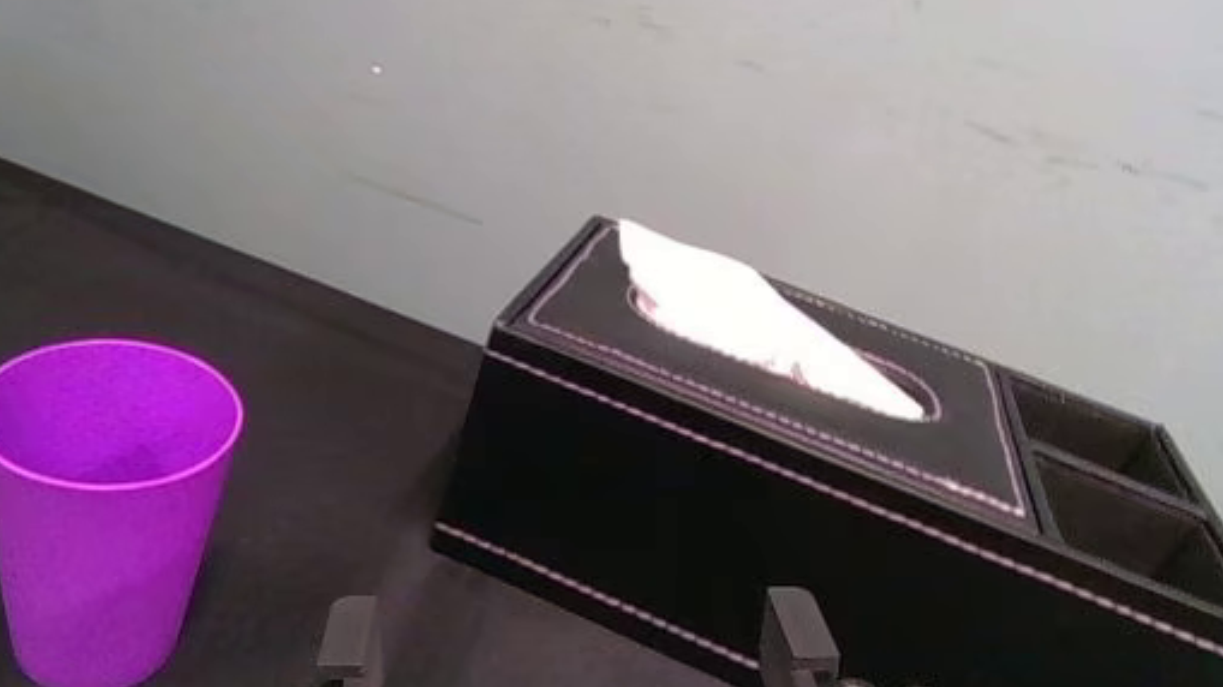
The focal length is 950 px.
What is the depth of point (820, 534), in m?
0.286
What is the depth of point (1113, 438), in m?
0.362
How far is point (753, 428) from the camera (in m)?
0.281
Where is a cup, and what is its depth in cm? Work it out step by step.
Pixel: (104, 438)
Opposite edges: (91, 340), (155, 670)
Span in pixels = √((155 - 91)² + (670 - 340)²) = 336 px
Physical span ≈ 9.4 cm
Distance from the camera = focal length · physical span / span in pixels = 950 · 9.4 / 336 = 26.6 cm
